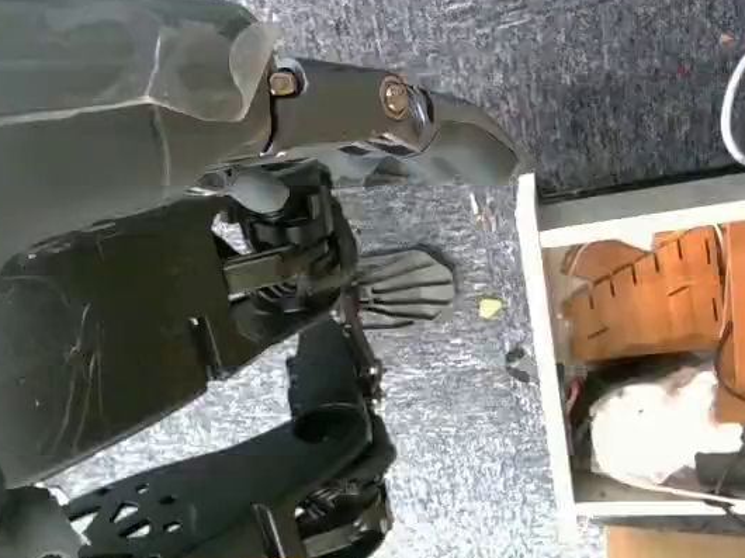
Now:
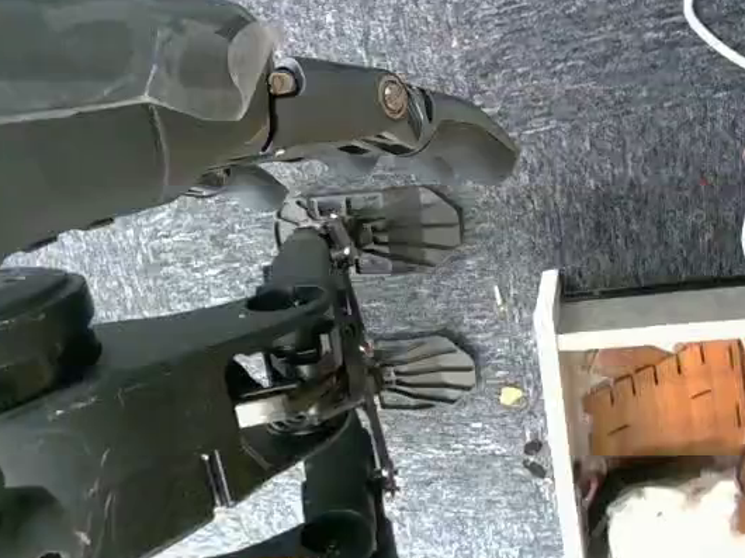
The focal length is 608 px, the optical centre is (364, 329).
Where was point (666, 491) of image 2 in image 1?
[647, 387]
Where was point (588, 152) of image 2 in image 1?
[563, 45]
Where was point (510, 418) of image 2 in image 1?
[490, 331]
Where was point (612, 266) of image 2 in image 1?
[589, 166]
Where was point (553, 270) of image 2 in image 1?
[529, 174]
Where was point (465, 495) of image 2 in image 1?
[447, 413]
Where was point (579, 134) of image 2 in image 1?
[554, 26]
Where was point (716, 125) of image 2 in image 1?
[693, 9]
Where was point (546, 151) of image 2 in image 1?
[520, 46]
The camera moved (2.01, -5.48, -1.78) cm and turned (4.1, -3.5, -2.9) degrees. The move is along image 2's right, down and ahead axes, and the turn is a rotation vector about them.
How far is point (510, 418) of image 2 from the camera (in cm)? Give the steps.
Same point in image 1: (490, 331)
Lens distortion: small
Corrected for the turn = (490, 331) rotated by (-4.1, 3.5, 2.9) degrees = (528, 382)
Parallax in y = 382 - 418 = -36 px
Pixels from centre = 382 - 329 = 53 px
Depth = (focal length × move down - pixels from centre × move ahead) / parallax = (608 × (-5.48) - 53 × (-1.78)) / (-36) = (-3331.84 - (-94.34)) / (-36) = -3237.5 / (-36) = 89.9 cm
